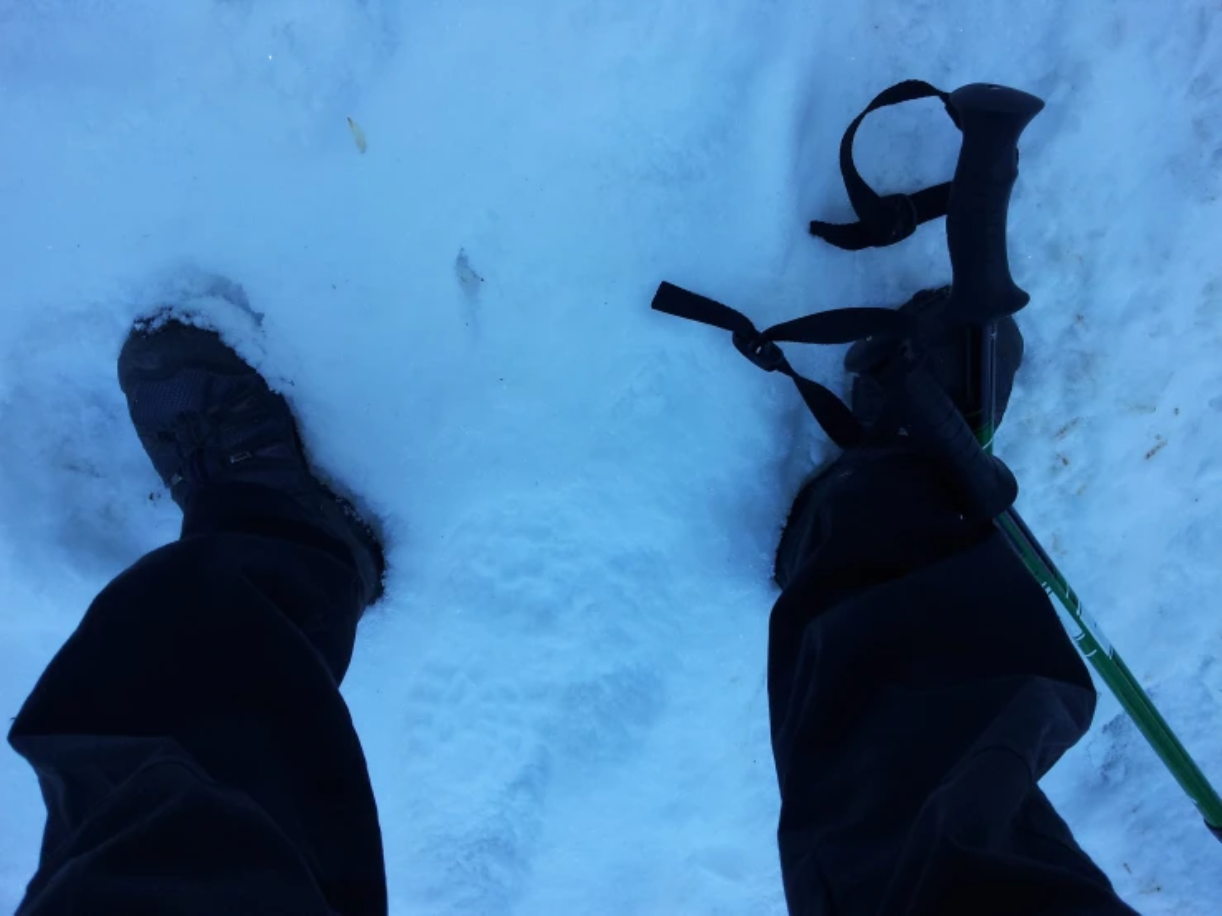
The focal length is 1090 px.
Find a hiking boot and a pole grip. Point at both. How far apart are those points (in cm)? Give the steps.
Hiking boot: pixel (892, 440), depth ~ 78.2 cm
Pole grip: pixel (984, 200), depth ~ 74.9 cm
Offset in the image plane ~ 17.4 cm
Depth offset = 78.2 - 74.9 = 3.3 cm
Total distance = sqrt(offset in the image plane**2 + depth offset**2) = sqrt(17.4**2 + 3.3**2) = 17.7 cm
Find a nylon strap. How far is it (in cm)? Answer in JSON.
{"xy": [789, 333], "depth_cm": 78.9}
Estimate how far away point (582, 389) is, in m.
0.853
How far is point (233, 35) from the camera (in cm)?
79.3
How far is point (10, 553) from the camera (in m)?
0.873
